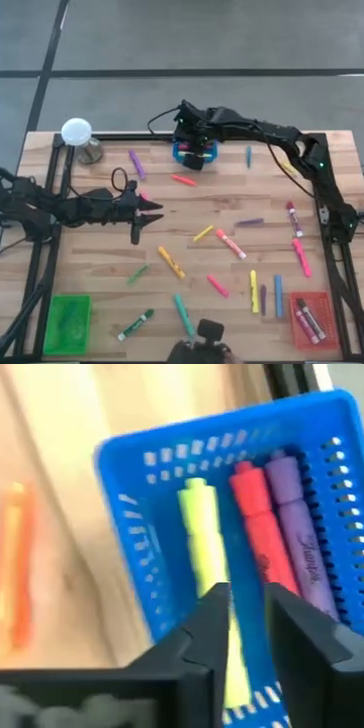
Input: please estimate depth for the spot at x=252, y=381
I need it in inches. Just the number.
Output: 7.5
Input: Using depth, how far is the purple marker near x=293, y=516 from the red marker near x=253, y=516 (inches)? Just the number.
Output: 0.9
Input: depth check: the spot at x=339, y=472 vs the spot at x=266, y=679, which is farther
Output: spot at x=266, y=679
Input: How far is the yellow marker near x=202, y=556 located from the spot at x=339, y=472 (inches)? Just the number.
Output: 3.2
Input: Camera distance of the red marker near x=253, y=516 (inches)? Just the number.
Output: 7.0
Input: which of the spot at x=296, y=617 and the spot at x=349, y=600 does the camera see from farther away
Output: spot at x=349, y=600
